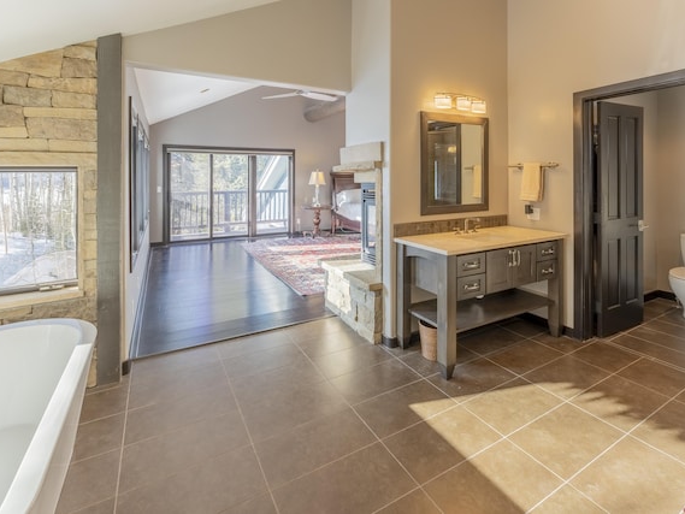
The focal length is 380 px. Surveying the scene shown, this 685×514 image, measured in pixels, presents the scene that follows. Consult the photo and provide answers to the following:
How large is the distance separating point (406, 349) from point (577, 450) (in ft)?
4.70

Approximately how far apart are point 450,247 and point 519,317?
1703 millimetres

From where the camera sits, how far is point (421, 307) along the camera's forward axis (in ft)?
10.5

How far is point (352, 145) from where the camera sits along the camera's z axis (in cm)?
361

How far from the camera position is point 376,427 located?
2181mm

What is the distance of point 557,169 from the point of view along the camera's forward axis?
11.2ft

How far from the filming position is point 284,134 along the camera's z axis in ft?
31.2

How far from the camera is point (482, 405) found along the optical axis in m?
2.42

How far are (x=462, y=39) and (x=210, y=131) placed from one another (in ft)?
21.7

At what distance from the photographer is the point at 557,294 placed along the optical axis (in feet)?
11.1

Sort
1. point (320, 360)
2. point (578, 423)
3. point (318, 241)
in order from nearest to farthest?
point (578, 423) < point (320, 360) < point (318, 241)

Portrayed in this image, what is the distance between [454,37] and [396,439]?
3.29 metres

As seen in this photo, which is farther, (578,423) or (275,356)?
(275,356)

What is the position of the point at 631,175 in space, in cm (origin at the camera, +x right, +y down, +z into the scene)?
(263, -75, 354)

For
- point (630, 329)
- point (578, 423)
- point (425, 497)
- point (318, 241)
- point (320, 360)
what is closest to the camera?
point (425, 497)

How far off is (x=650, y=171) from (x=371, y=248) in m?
3.18

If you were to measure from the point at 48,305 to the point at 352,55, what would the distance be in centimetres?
315

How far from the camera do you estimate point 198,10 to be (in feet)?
8.58

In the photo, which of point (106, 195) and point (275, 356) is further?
point (275, 356)

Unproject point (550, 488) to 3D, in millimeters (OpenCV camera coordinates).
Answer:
(943, 1049, 1751)

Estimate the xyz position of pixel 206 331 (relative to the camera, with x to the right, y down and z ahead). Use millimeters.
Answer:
(-1296, 709, 3567)

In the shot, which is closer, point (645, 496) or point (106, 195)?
point (645, 496)

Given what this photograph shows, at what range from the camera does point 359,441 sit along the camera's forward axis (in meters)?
2.06
